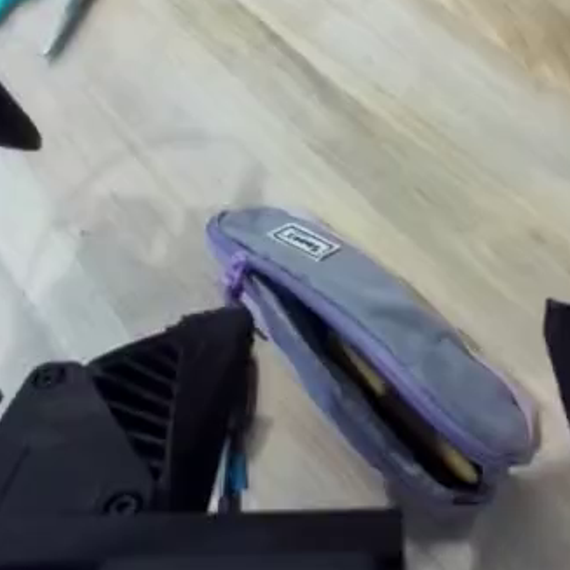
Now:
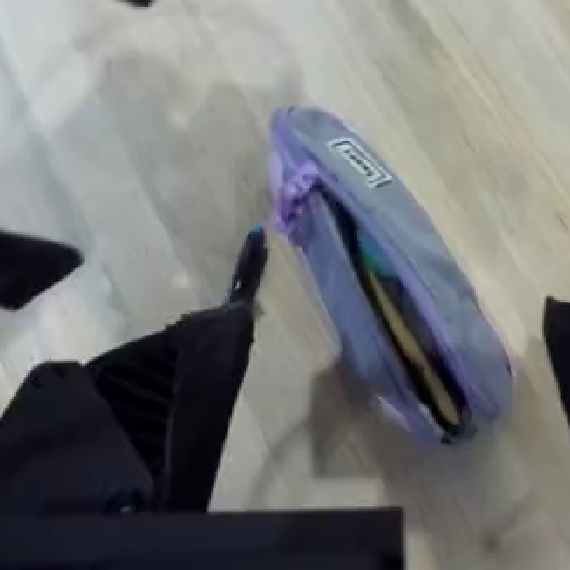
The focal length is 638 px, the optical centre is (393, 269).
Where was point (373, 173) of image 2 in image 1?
[320, 247]
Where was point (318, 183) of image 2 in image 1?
[249, 268]
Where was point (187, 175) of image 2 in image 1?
[169, 309]
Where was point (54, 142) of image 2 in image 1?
[49, 316]
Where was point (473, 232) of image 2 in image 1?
[451, 276]
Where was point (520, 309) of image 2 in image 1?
[521, 342]
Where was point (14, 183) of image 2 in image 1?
[22, 366]
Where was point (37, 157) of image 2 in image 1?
[37, 336]
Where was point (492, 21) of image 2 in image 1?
[413, 74]
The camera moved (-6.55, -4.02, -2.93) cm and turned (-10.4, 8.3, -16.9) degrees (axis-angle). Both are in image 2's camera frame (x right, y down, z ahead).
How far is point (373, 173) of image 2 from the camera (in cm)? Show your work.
Match in image 1: (320, 247)
Lens distortion: small
With the camera's turn undone = (320, 247) rotated by (10.4, -8.3, 16.9) degrees = (250, 93)
Disparity in x = 250 - 373 = -123 px
Pixels from centre = 250 - 393 = -143 px
Depth = (focal length · move right - pixels from centre · move ahead) / disparity = (638 · (-6.55) - (-143) · (-2.93)) / (-123) = (-4178.9 - 418.99) / (-123) = -4597.89 / (-123) = 37.4 cm
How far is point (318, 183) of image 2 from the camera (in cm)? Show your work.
Match in image 1: (249, 268)
Lens distortion: small
With the camera's turn undone = (249, 268) rotated by (10.4, -8.3, 16.9) degrees = (169, 90)
Disparity in x = 169 - 318 = -149 px
Pixels from centre = 169 - 393 = -224 px
Depth = (focal length · move right - pixels from centre · move ahead) / disparity = (638 · (-6.55) - (-224) · (-2.93)) / (-149) = (-4178.9 - 656.32) / (-149) = -4835.22 / (-149) = 32.5 cm
